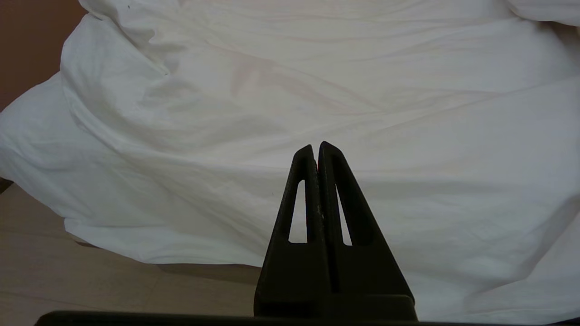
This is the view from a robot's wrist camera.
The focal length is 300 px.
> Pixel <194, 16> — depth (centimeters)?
Maybe 48.3 cm.
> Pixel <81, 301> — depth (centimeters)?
Maybe 78.5 cm.
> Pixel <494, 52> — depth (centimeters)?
Maybe 45.4 cm.
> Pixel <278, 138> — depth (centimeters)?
Maybe 36.5 cm.
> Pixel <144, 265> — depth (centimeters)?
Maybe 81.4 cm.
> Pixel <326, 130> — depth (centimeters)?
Maybe 36.3 cm.
